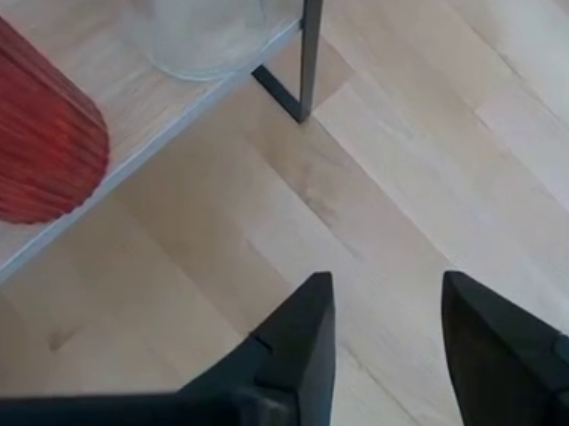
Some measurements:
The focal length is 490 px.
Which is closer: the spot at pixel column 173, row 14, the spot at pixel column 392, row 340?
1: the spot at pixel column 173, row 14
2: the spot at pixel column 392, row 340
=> 1
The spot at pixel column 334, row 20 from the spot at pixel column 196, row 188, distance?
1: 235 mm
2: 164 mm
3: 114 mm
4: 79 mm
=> 2
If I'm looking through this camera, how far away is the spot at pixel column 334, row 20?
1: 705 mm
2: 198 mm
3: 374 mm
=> 3
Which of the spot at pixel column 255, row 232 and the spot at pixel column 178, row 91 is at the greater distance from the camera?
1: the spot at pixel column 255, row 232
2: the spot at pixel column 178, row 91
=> 1
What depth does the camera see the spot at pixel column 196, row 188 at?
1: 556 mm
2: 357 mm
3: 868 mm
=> 2
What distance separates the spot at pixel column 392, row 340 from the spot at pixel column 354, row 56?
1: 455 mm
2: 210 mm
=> 2
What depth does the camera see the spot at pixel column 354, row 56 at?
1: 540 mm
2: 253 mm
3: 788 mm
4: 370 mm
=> 4
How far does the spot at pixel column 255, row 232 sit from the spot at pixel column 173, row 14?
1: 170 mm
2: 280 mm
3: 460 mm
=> 1
